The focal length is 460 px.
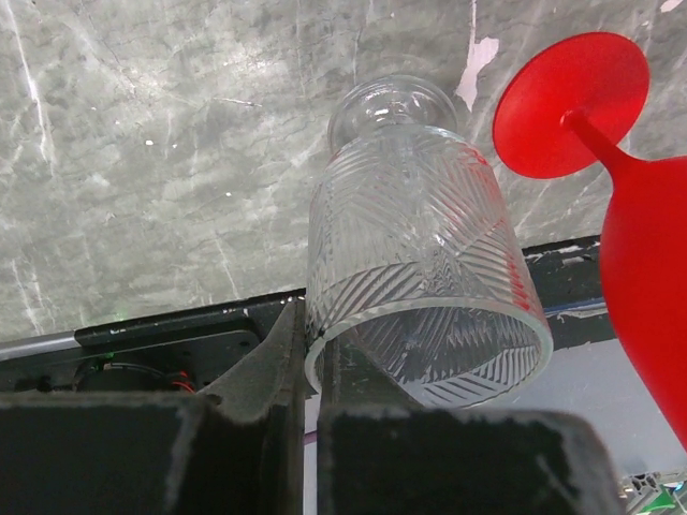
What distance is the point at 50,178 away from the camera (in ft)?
0.722

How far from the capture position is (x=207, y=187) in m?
0.234

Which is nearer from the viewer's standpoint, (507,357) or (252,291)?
(507,357)

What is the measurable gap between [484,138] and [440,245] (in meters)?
0.139

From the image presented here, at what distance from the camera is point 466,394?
0.146 m

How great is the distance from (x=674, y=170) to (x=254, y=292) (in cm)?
22.4

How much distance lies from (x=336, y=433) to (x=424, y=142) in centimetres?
12.0

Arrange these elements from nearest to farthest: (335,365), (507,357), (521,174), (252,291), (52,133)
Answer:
(335,365), (507,357), (52,133), (521,174), (252,291)

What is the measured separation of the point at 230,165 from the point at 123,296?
0.120m

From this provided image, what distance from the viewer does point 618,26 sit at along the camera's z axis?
0.653 feet

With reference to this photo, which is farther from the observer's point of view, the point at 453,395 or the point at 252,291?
the point at 252,291

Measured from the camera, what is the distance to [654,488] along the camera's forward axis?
2.142 ft

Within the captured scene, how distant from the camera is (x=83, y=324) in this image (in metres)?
0.298

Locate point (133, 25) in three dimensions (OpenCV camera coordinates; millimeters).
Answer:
(-81, -90, 177)

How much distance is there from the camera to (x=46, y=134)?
20.4 centimetres

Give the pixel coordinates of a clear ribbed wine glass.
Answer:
(413, 247)

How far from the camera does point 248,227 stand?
256mm

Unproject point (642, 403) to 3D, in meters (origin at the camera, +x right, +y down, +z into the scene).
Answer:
(0.309, 0.151, 0.475)
